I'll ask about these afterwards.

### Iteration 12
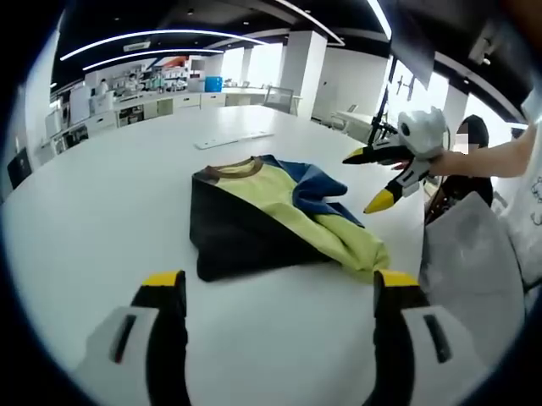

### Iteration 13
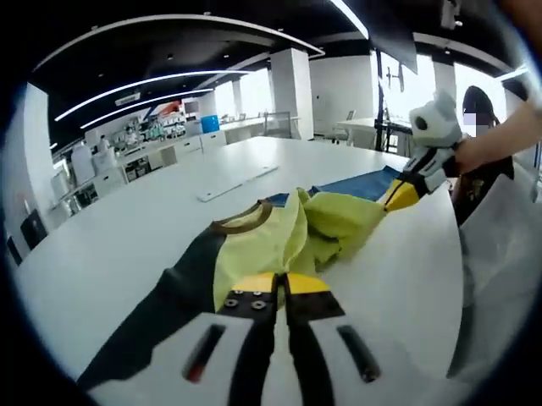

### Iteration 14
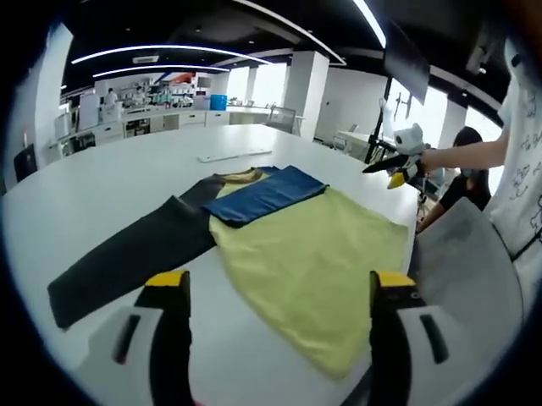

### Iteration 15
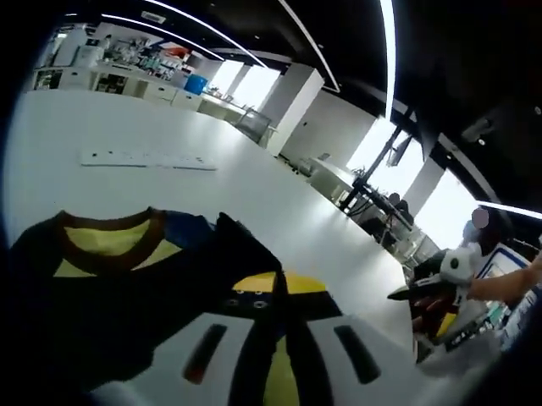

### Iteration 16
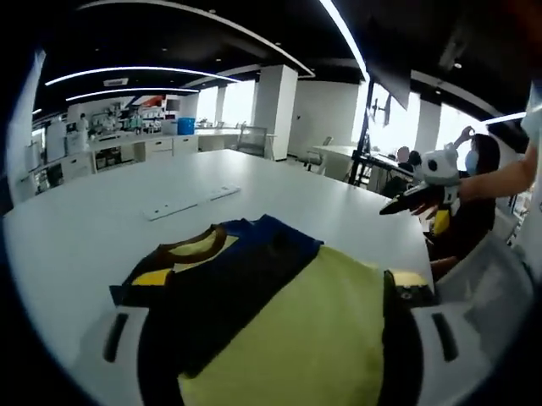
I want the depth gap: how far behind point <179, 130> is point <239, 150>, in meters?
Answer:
About 0.70 m
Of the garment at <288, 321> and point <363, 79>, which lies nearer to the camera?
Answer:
The garment at <288, 321>
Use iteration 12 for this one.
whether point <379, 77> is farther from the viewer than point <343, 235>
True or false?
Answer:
True
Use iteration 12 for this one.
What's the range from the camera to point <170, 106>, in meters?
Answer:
About 1.81 m
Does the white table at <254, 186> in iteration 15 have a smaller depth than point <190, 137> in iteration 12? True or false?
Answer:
True
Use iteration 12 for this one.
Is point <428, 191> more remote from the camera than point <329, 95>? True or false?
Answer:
False
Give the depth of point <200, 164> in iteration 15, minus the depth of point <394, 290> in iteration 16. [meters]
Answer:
0.27 m
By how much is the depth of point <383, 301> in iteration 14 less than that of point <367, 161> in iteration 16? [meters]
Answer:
0.74 m
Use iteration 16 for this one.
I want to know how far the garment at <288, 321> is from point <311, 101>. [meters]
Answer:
About 5.53 m
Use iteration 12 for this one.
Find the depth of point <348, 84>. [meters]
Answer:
About 4.06 m
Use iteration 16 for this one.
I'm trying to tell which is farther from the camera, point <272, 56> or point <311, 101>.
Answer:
Point <311, 101>
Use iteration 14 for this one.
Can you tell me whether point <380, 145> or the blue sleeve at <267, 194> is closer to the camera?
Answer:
The blue sleeve at <267, 194>
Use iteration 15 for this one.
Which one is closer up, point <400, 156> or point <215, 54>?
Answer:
Point <400, 156>
